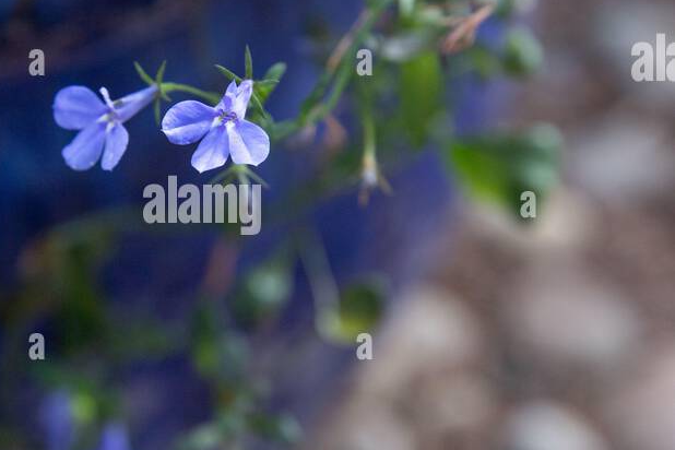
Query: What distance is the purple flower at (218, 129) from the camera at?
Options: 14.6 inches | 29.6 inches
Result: 14.6 inches
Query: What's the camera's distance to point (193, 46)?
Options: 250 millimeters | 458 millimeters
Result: 458 millimeters
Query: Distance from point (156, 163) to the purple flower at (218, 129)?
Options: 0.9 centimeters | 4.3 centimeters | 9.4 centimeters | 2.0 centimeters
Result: 9.4 centimeters
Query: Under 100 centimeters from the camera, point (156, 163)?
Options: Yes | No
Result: Yes
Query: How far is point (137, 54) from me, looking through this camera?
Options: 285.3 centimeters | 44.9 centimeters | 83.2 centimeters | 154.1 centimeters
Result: 44.9 centimeters
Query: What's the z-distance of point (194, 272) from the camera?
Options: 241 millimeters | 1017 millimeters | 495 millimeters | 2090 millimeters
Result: 495 millimeters
